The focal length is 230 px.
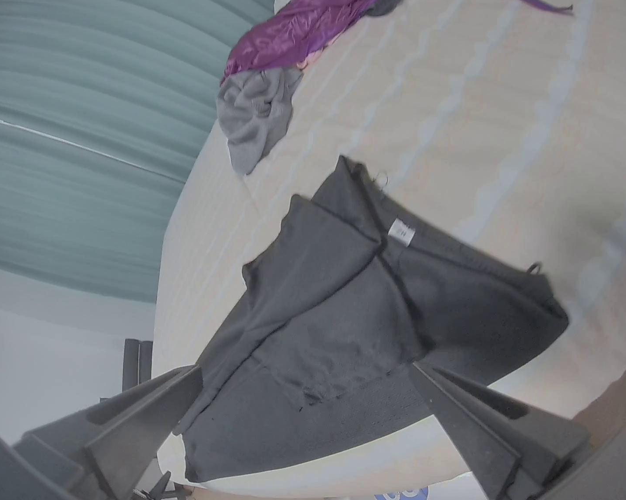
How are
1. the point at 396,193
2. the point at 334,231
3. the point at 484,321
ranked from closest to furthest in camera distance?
the point at 484,321, the point at 396,193, the point at 334,231

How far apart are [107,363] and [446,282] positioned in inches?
107.81

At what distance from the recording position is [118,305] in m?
1.99

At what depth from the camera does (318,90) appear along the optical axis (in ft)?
1.04

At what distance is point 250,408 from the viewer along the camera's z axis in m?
0.23

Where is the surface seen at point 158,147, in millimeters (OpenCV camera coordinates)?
(-1095, -744, 1332)

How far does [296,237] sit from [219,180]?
18.11 inches

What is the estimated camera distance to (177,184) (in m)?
1.57

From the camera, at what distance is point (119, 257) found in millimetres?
1766

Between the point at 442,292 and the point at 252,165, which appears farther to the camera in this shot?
the point at 252,165

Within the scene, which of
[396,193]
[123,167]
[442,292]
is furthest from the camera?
[123,167]

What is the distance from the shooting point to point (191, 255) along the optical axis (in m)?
0.62

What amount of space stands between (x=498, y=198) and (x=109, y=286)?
2.97 meters

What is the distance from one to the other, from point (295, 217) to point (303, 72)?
34.0cm

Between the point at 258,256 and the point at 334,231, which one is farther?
the point at 258,256

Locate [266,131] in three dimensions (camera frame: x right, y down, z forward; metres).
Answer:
(-0.074, -0.192, 0.337)

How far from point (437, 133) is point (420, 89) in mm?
61

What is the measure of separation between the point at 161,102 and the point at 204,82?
0.32 meters

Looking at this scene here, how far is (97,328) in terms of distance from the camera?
5.308 ft

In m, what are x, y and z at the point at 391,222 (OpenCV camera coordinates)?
(0.060, -0.021, 0.169)

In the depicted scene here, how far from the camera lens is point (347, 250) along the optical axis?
192 millimetres

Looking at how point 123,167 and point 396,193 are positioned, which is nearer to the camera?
point 396,193

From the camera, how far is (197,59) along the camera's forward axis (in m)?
1.07
